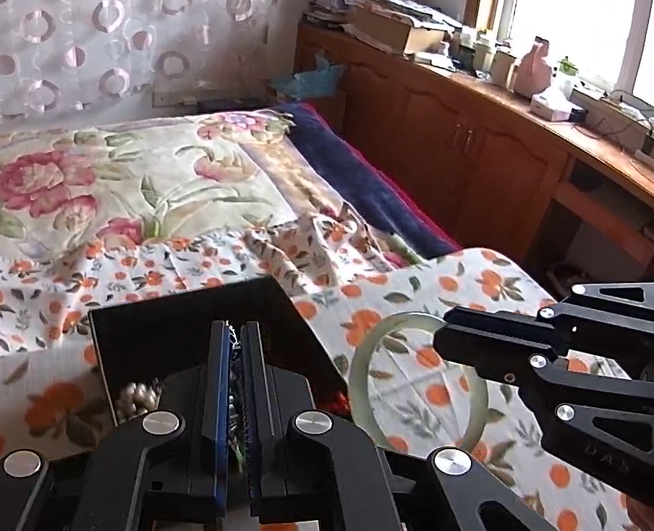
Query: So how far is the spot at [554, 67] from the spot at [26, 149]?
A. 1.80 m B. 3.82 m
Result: A
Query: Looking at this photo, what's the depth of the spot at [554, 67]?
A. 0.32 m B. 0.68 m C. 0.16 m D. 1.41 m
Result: D
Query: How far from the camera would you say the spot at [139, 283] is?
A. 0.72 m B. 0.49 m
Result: A
